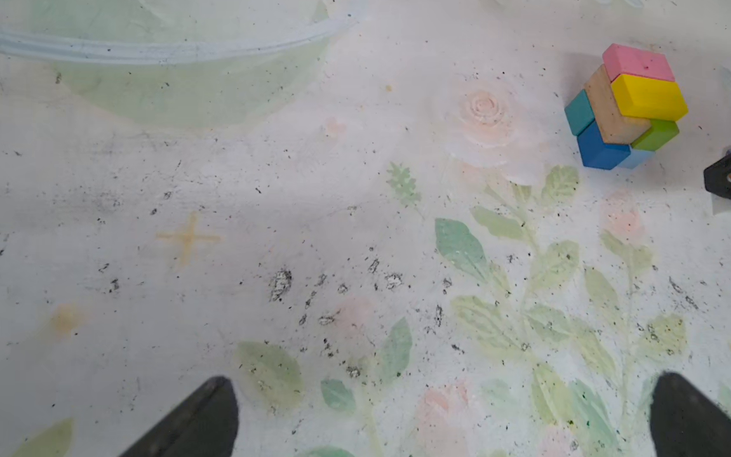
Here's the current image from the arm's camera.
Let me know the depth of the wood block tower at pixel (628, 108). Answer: 29.9 centimeters
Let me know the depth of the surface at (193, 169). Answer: 29.8 centimeters
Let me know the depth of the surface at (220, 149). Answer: 30.6 centimeters
